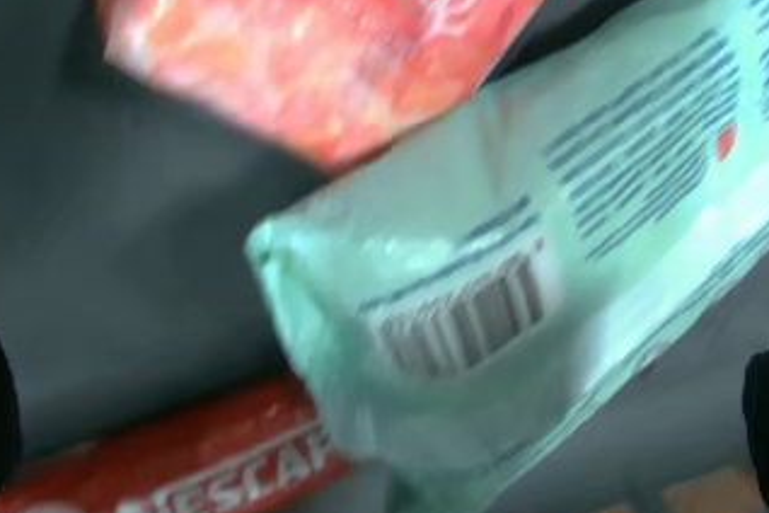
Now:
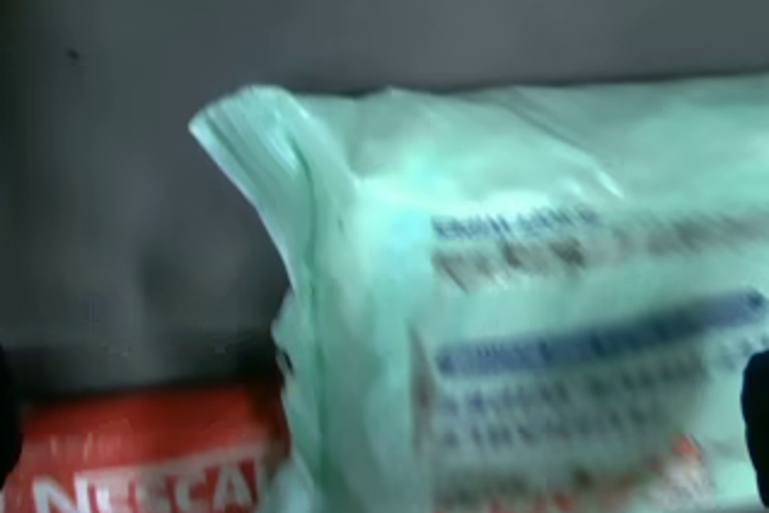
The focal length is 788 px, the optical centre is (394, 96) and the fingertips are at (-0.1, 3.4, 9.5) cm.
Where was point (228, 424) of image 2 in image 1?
[274, 415]
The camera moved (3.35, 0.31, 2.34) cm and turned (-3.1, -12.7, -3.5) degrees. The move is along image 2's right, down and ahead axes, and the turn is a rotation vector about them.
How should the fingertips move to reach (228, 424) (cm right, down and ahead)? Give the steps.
Match in image 1: (274, 415)
Lens distortion: small
With the camera's turn undone = (274, 415) rotated by (3.1, 12.7, 3.5) degrees = (433, 361)
Disparity in x = 433 - 228 = 205 px
Pixels from centre = 433 - 394 = 39 px
Depth = (focal length × move right - pixels from centre × move ahead) / disparity = (788 × 3.35 - 39 × 2.34) / 205 = (2639.8 - 91.26) / 205 = 2548.54 / 205 = 12.4 cm
Right of the camera = (x - centre x) × depth / focal length = (228 - 394) × 12.4 / 788 = -2.6 cm
Down from the camera = (y - centre y) × depth / focal length = (424 - 96) × 12.4 / 788 = 5.2 cm
From the fingertips = (right, down, depth) - fingertips = (-2.6, 5.2, 12.4) - (-0.1, 3.4, 9.5) = (-2.5, 1.8, 2.9) cm
Would closing now pinch that exact spot? no
